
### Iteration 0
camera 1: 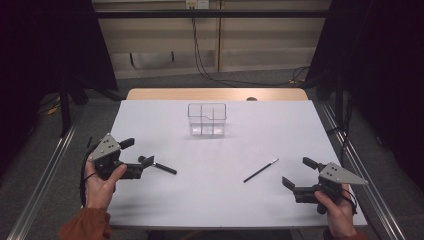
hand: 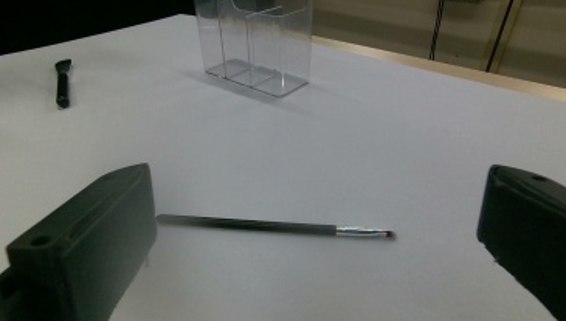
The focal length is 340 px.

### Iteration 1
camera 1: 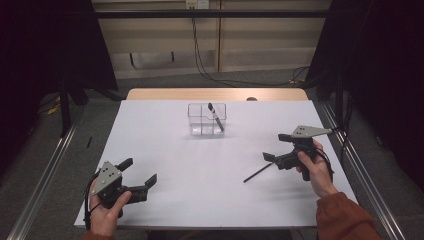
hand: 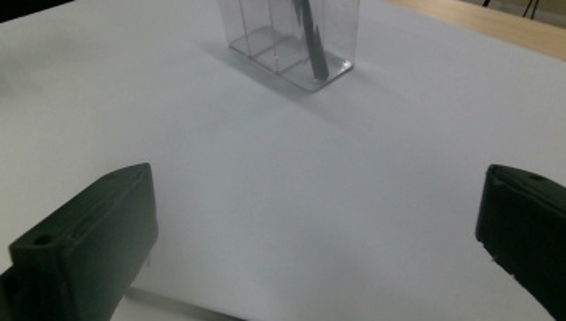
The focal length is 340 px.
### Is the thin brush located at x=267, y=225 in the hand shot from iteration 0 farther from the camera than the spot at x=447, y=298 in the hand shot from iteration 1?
yes

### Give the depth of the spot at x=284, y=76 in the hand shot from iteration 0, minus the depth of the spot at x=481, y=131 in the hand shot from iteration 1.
4.5 in

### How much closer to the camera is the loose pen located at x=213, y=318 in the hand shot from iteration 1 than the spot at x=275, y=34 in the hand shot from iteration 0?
6.1 in

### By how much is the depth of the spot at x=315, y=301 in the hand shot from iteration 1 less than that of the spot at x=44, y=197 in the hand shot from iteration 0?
2.7 in

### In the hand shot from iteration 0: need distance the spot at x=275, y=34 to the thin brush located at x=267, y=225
7.8 in

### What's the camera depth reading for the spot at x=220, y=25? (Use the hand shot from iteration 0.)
14.3 in

